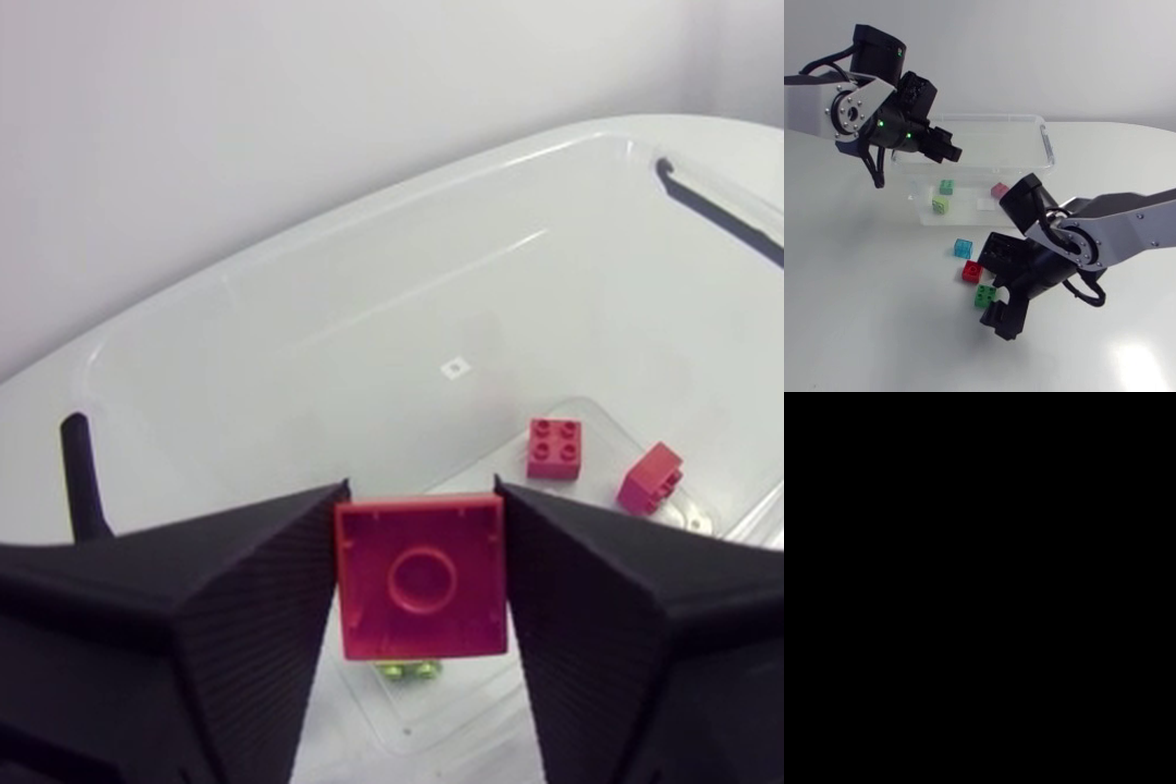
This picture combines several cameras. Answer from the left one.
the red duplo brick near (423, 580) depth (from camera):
0.095 metres
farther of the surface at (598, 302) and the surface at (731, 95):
the surface at (731, 95)
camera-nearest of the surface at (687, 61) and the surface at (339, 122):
the surface at (339, 122)
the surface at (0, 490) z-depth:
0.361 metres
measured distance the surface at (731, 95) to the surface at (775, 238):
0.950 metres
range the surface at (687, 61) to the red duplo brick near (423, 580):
0.964 metres
